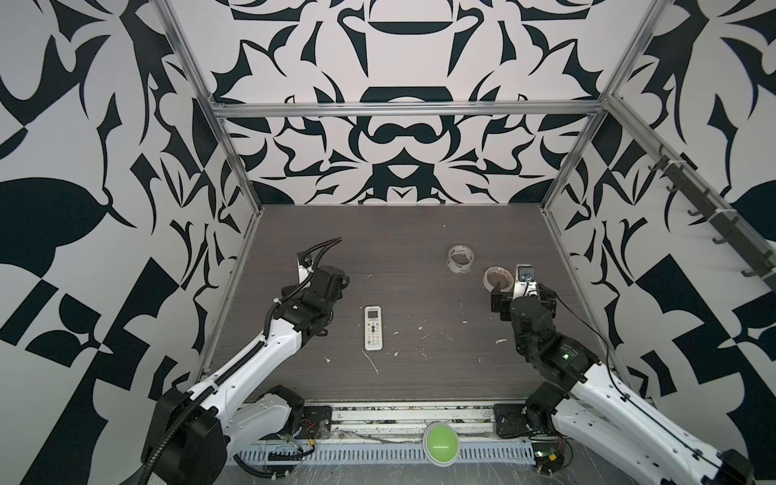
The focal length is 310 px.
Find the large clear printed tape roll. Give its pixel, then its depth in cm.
(456, 268), 100.8 cm
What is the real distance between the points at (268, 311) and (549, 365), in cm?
52.1
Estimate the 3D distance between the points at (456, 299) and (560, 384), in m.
0.434
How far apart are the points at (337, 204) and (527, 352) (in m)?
0.891
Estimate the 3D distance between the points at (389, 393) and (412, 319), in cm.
21.5
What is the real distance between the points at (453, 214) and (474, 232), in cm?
11.6
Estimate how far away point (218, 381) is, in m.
0.436
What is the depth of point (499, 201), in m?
1.276
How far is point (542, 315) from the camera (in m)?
0.553
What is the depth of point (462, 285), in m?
1.011
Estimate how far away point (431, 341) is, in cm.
89.3
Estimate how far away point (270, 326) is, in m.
0.539
